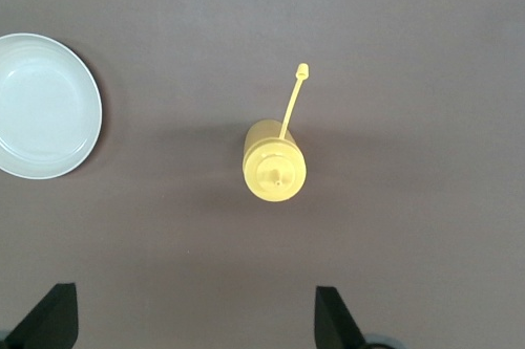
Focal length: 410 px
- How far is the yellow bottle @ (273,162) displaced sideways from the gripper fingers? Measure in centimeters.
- Estimate: 5.9 cm to the right.
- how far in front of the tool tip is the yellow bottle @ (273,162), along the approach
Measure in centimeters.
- About 23.5 cm along the axis.
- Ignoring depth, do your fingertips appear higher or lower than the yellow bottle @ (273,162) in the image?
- In the image, the fingertips appear lower than the yellow bottle @ (273,162).
